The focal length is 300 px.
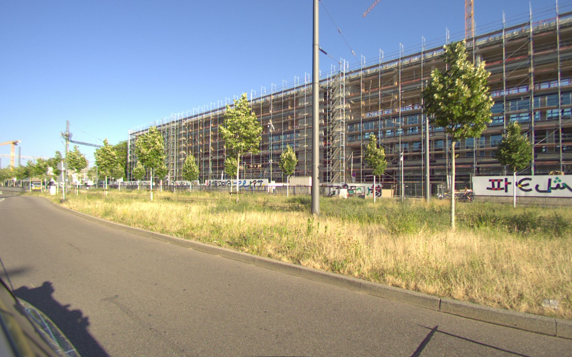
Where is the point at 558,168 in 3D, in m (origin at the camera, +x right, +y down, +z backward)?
(30.83, -1.01, -33.14)

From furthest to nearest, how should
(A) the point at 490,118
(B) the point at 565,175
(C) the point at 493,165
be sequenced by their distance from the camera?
(C) the point at 493,165 > (B) the point at 565,175 > (A) the point at 490,118

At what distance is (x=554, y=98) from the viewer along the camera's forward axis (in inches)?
1300

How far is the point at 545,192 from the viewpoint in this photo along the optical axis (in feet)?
94.4

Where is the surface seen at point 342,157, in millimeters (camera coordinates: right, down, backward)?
(10544, -3451, -51859)

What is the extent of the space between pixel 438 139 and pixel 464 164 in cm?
481

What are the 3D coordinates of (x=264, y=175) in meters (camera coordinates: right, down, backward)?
(-3.60, -0.39, -61.98)

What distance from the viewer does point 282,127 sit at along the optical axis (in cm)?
6690

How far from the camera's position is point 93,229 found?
32.0 ft

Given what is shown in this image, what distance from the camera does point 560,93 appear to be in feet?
107

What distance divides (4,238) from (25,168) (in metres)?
61.1

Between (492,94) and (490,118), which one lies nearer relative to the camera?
(492,94)

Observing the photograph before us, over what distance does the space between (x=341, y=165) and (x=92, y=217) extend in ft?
144

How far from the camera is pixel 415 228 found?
21.4 ft

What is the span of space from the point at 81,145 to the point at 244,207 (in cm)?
3723

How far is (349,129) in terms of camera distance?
53.3 metres

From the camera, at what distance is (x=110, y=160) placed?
28569 mm

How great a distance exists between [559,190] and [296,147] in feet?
128

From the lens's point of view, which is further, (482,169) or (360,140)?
(360,140)

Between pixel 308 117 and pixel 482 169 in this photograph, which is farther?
pixel 308 117

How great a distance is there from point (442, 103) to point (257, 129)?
31.2 ft

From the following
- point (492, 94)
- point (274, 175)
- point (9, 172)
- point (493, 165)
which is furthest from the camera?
point (9, 172)

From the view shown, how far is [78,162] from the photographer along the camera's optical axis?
35.1 m
